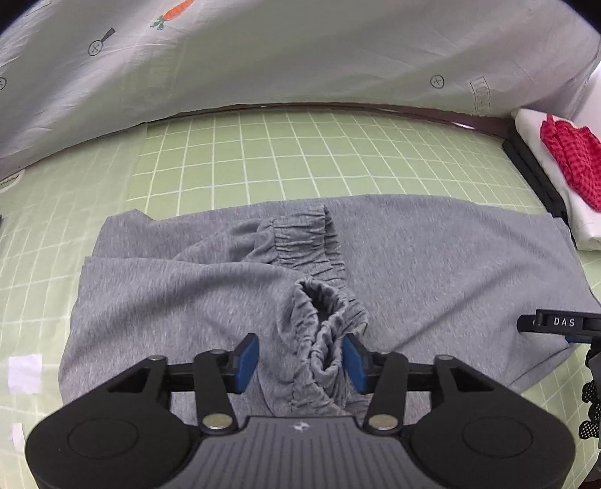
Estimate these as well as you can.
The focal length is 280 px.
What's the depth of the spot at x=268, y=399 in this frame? It's about 0.158 m away.
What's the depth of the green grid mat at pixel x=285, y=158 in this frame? It's about 0.331 m away.
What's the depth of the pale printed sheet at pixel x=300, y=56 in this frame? It's about 0.314 m away.
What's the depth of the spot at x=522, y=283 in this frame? It's about 0.268 m away.
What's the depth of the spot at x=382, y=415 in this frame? It's about 0.063 m away.
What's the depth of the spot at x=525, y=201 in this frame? It's about 0.385 m away.
